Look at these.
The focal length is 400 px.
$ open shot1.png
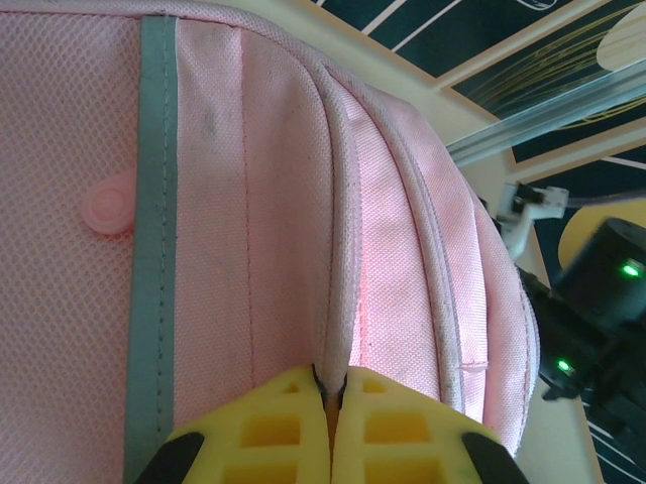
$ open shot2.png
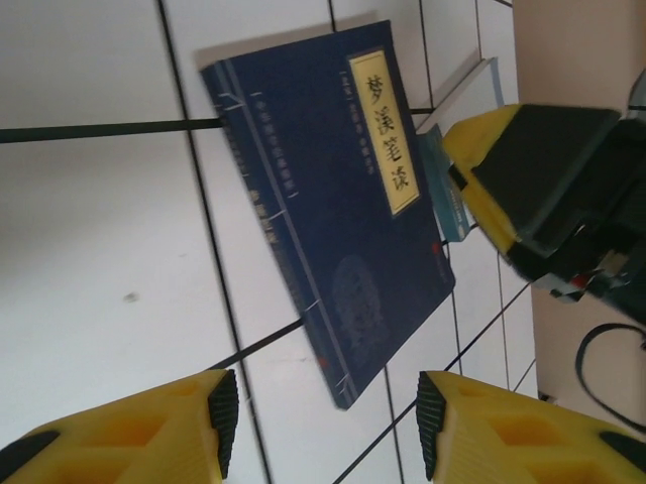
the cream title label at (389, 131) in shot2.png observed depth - 23.7 centimetres.
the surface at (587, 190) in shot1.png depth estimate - 67.3 centimetres.
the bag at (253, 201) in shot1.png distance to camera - 11.6 centimetres.
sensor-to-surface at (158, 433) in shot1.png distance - 8.9 centimetres.
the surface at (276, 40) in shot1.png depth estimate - 11.8 centimetres.
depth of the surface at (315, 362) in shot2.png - 21.0 centimetres.
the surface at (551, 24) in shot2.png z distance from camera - 44.1 centimetres.
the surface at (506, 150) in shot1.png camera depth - 76.4 centimetres.
